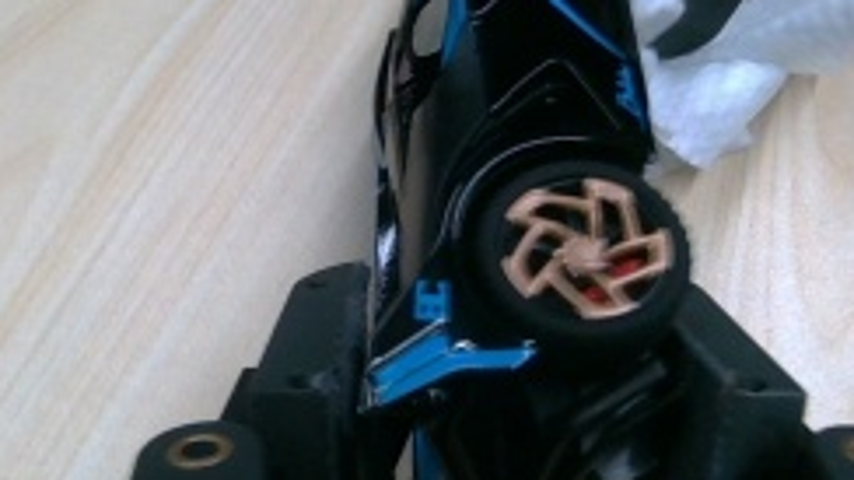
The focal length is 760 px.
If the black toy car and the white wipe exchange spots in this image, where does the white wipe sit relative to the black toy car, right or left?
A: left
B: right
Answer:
A
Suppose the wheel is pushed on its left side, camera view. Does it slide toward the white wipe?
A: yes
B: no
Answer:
A
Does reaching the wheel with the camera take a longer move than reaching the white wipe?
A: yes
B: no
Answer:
B
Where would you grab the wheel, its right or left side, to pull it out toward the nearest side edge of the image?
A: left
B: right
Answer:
B
